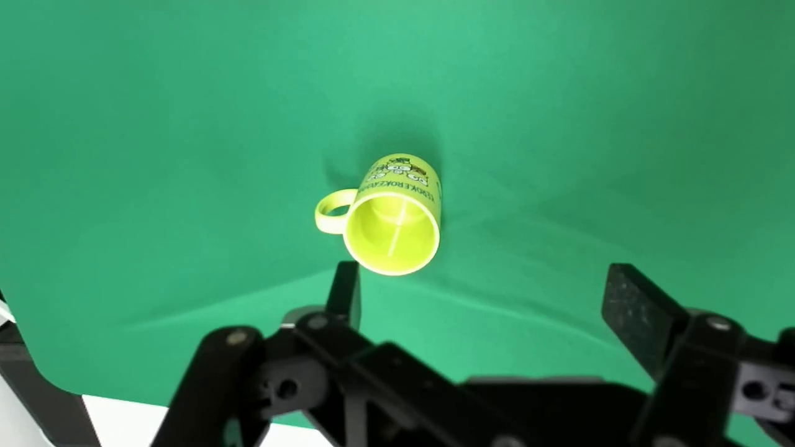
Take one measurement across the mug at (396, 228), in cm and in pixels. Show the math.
Physical span ≈ 9.5 cm
Opposite edges: (363, 180), (423, 266)
Apparent span = √((423 − 363)² + (266 − 180)²) = 105 px
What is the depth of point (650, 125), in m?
0.424
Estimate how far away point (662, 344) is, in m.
0.127
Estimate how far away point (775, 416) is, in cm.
11.3
